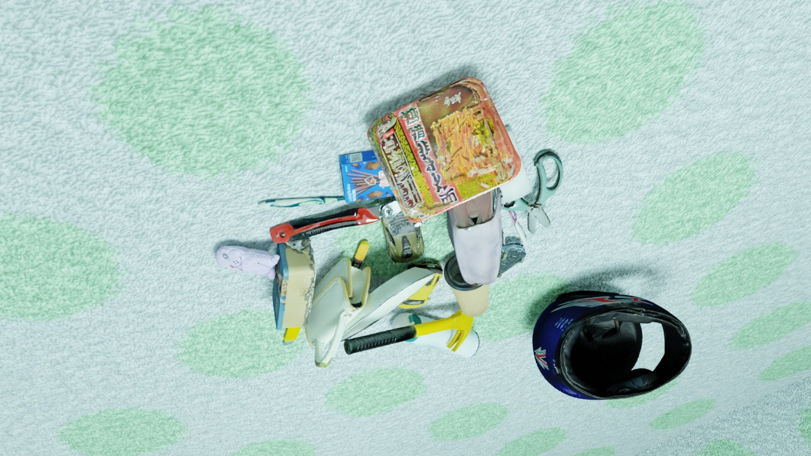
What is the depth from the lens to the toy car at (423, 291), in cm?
118.5
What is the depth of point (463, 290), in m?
1.121
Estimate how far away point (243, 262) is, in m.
0.983
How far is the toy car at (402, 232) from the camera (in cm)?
104.4
